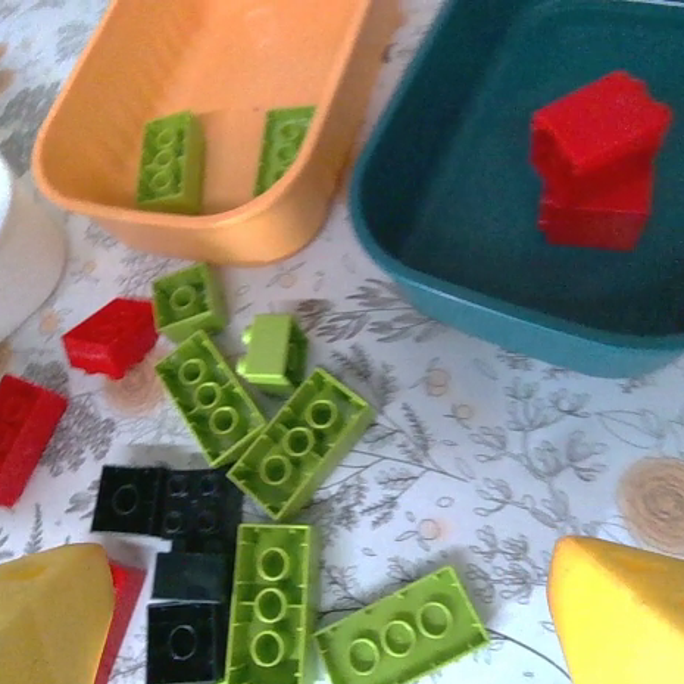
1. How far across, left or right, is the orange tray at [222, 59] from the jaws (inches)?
left 2.6 inches
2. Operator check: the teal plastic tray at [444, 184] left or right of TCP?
right
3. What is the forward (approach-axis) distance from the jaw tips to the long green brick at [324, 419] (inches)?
6.3 inches
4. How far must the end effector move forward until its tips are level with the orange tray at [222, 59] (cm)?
36.8 centimeters
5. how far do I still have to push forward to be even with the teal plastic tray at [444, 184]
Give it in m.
0.244 meters
